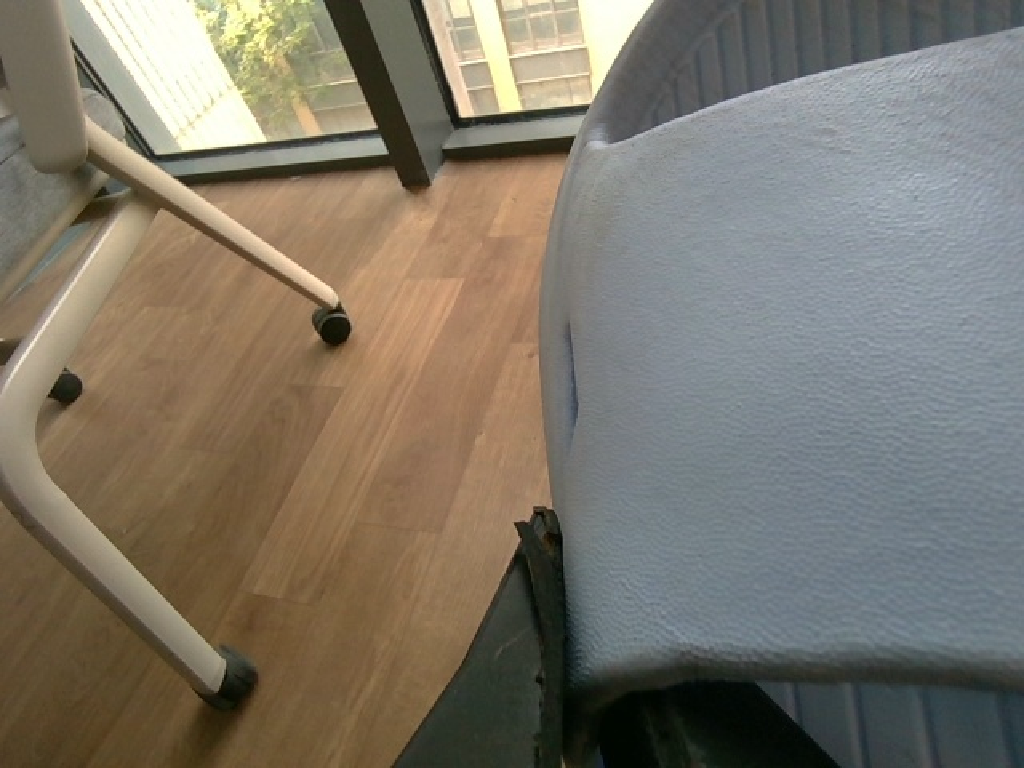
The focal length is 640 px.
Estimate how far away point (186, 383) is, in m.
0.998
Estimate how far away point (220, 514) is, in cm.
79.3
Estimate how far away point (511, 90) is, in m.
1.293
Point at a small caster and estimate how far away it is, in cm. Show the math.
Pixel: (332, 324)
Edge pixels: (324, 308), (341, 343)
Size in pixels = sqrt((341 - 324)^2 + (343 - 308)^2) = 39 px
True size: about 5.9 cm
Depth = focal length * true size / size in pixels = 640 * 5.9 / 39 = 96.8 cm
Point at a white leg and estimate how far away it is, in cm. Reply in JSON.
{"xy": [108, 152], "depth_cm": 55.8}
